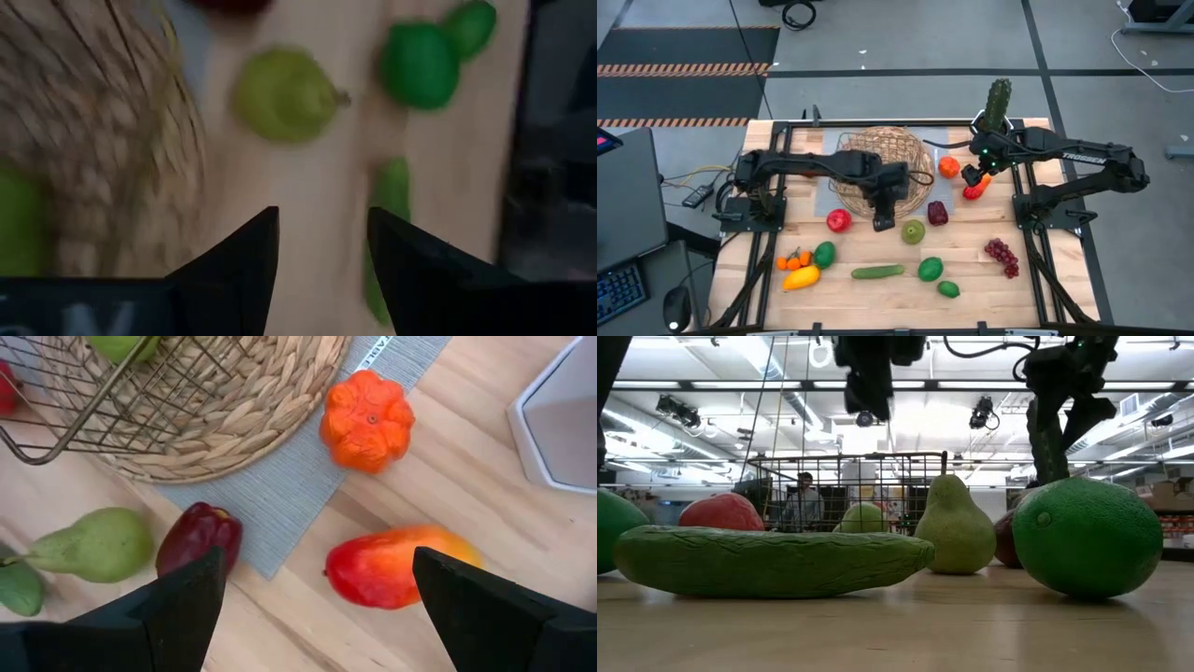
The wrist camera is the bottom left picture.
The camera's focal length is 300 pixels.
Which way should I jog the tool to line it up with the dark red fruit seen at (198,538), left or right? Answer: Left
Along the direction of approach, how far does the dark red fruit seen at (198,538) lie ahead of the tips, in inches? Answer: 5.2 inches
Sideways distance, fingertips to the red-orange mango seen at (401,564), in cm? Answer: Right by 6.9 centimetres
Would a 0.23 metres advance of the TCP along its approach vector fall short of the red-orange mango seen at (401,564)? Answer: No
